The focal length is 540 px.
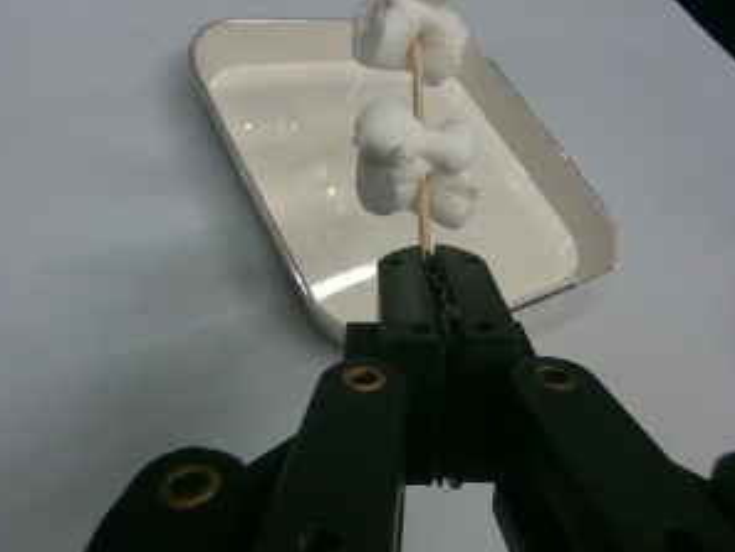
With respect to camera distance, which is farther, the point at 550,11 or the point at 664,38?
the point at 664,38

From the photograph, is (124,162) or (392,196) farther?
(124,162)

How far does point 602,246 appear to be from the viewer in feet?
0.75

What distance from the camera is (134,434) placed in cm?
14.0

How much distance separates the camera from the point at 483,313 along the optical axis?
0.275 feet

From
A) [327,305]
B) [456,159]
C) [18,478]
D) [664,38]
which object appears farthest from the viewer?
[664,38]

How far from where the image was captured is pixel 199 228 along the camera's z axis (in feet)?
0.59

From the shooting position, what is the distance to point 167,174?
0.19 m

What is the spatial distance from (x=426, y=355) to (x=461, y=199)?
0.128 ft

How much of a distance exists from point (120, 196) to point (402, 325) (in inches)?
5.17

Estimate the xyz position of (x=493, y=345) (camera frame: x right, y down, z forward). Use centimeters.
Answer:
(1.8, 1.0, 7.8)

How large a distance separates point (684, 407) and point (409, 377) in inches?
7.41

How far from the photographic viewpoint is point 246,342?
0.539 feet

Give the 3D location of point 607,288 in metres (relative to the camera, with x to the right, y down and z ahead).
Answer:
(0.107, 0.006, 0.237)

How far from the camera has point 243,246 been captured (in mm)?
182

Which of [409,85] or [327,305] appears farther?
[409,85]

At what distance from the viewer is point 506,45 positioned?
322mm

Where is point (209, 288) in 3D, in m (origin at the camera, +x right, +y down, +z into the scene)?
(-0.050, 0.004, 0.170)

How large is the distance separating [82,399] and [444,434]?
0.344 feet

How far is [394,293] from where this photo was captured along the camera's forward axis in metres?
0.09

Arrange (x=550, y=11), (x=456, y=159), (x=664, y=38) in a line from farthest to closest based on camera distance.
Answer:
(x=664, y=38)
(x=550, y=11)
(x=456, y=159)

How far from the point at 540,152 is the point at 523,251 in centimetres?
5.5

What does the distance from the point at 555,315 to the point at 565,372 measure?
152 millimetres
